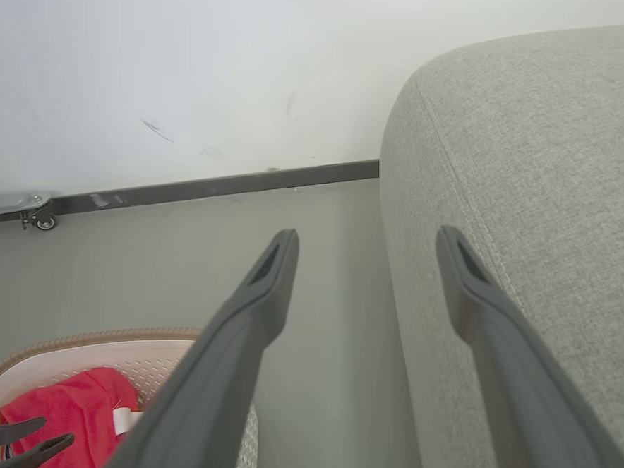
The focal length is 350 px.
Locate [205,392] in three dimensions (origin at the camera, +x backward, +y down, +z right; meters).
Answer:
(-0.065, 0.029, -0.019)

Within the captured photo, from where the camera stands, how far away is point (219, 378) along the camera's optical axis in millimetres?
68

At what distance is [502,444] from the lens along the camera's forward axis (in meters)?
0.061

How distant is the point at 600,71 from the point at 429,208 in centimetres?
15.0

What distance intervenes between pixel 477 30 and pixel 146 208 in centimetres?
74.7

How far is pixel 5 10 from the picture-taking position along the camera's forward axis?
0.581m

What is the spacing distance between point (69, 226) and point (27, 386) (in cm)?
50.4

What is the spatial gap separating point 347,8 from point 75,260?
0.696 metres

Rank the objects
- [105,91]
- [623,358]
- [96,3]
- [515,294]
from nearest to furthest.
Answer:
1. [623,358]
2. [515,294]
3. [96,3]
4. [105,91]

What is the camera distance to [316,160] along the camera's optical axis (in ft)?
2.441

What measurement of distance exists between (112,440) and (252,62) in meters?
0.573

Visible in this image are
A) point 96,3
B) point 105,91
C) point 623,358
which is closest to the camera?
point 623,358

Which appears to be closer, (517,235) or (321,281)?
(517,235)

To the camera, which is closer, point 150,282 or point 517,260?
point 517,260

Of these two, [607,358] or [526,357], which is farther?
[607,358]

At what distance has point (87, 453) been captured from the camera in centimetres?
36.5

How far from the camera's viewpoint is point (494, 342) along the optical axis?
69mm

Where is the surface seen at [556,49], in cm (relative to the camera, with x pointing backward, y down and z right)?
(-26.1, -14.8, 19.4)

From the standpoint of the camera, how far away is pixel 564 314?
0.450 feet

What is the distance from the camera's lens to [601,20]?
0.520 m

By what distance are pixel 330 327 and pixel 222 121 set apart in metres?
0.438

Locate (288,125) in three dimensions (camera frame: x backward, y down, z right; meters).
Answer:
(-0.694, -0.211, -0.042)

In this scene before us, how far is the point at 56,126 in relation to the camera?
0.720m
